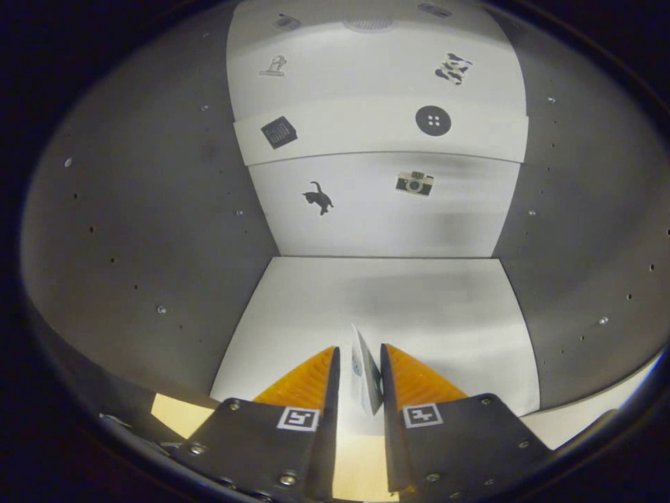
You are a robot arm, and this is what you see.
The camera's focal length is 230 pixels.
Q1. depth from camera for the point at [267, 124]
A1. 21.2 cm

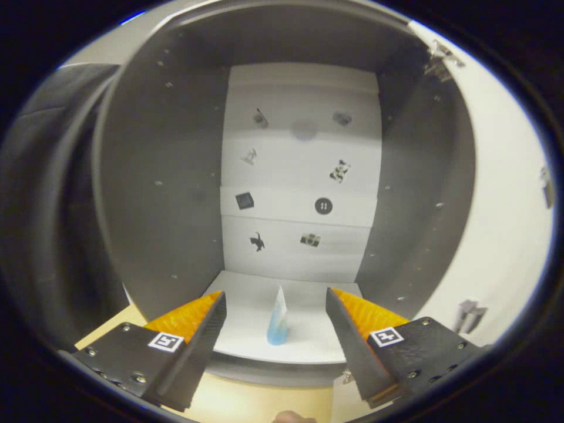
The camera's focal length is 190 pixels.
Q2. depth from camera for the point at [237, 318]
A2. 27.8 cm

